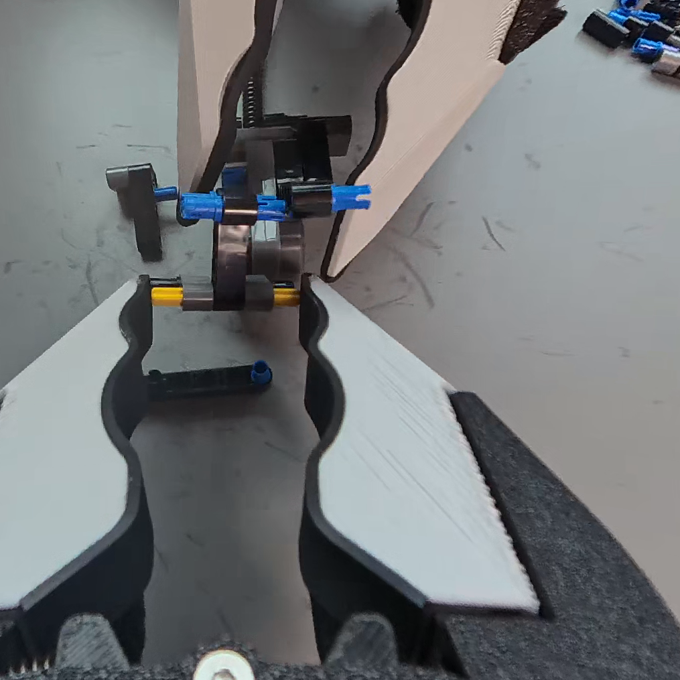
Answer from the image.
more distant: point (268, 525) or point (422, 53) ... Point (268, 525).
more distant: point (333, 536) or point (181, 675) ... Point (333, 536).
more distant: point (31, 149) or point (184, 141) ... Point (31, 149).
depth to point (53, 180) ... 18.8 centimetres.
